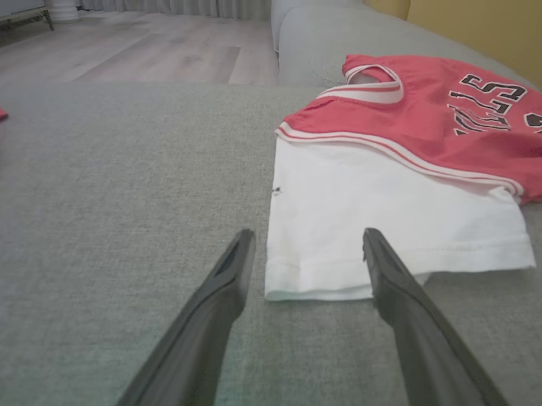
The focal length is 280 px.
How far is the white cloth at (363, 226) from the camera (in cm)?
13.7
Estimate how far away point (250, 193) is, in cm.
15.8
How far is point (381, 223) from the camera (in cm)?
14.5
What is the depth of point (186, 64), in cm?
157.0
